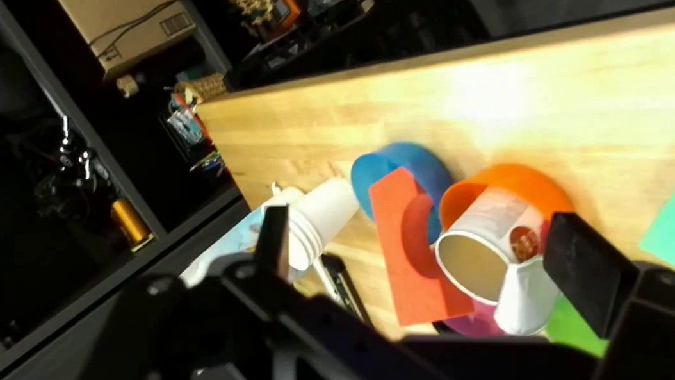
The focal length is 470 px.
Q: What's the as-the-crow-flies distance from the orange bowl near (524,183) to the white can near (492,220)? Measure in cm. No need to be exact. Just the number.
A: 5
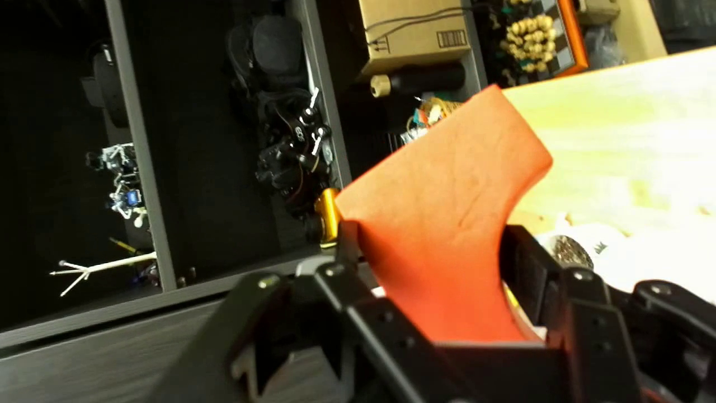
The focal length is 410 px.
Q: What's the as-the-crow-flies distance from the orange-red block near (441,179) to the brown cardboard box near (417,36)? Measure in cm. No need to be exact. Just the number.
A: 99
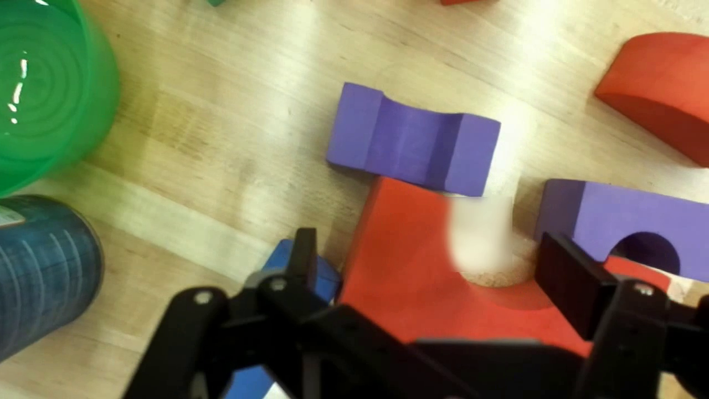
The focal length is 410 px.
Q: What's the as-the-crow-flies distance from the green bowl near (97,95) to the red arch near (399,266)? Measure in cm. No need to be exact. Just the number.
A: 16
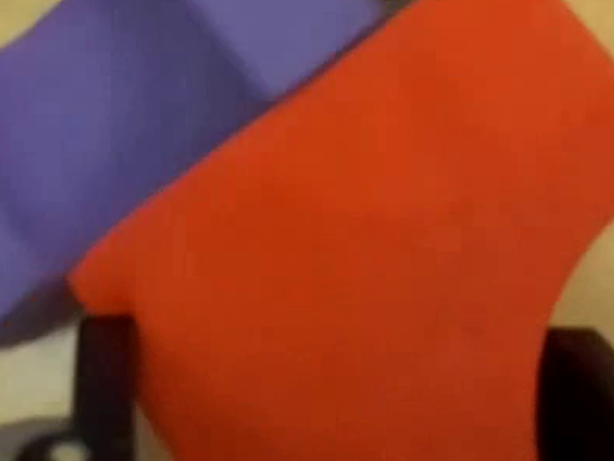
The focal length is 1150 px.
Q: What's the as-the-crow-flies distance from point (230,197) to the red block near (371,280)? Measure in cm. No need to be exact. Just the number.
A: 2
